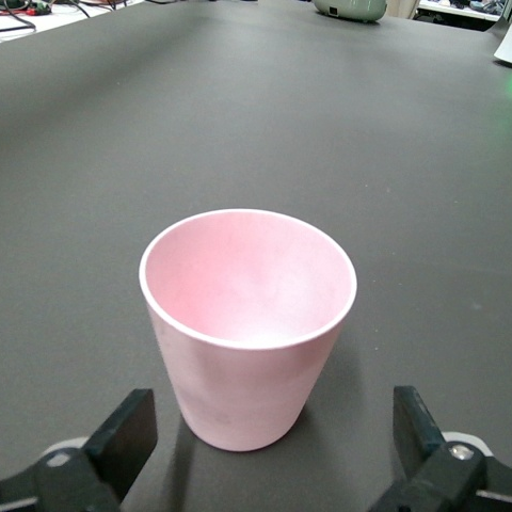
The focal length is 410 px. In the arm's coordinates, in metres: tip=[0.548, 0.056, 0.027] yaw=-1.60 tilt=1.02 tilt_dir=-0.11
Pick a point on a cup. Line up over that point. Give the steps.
Cup: at (249, 290)
Where the gripper would land: (277, 416)
Gap right in the picture: about -0.016 m
Gap up in the picture: about 0.051 m
Picture right, in the arm's axes = (cos(yaw), sin(yaw)) = (cos(-1.60), sin(-1.60)) = (-0.029, -1.000)
Picture up, in the arm's axes = (-sin(yaw), cos(yaw)) = (1.000, -0.029)
Move = gap right * picture right + gap up * picture up = -0.016 * (-0.029, -1.000) + 0.051 * (1.000, -0.029) = (0.051, 0.015) m
Target = tip + move = (0.548, 0.056) + (0.051, 0.015) = (0.599, 0.071) m
Length of the move = sqrt(0.051^2 + 0.015^2) = 0.053 m
Lined up before moving (within 0.02 m)? 0.053 >= 0.02, so no
